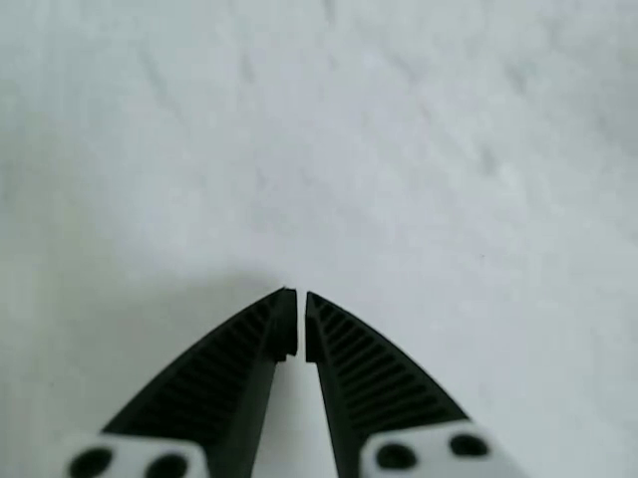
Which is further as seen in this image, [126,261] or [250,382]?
[126,261]

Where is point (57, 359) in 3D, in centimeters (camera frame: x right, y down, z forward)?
(-8.3, 3.9, 14.4)

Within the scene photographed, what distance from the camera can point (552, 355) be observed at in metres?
0.138

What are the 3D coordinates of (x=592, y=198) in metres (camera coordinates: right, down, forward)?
(0.087, -0.013, 0.143)

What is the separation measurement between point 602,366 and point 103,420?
0.154 metres

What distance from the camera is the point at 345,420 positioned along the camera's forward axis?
0.084 metres

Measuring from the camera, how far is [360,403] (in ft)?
0.289

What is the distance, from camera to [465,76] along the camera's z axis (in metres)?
0.150

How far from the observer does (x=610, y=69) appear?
148mm

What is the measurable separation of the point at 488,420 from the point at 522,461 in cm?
1.5

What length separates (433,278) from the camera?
0.141 meters

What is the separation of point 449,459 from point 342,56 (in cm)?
12.7

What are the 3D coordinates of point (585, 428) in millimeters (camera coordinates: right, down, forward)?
(79, 56, 134)

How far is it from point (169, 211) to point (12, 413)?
8.1 centimetres

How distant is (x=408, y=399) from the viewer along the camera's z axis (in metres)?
0.086

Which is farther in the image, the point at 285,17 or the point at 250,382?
the point at 285,17

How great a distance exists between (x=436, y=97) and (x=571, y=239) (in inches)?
2.47

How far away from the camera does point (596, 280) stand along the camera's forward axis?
0.140 m

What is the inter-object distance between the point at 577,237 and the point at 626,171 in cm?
2.7

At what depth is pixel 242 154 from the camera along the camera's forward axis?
5.91 inches
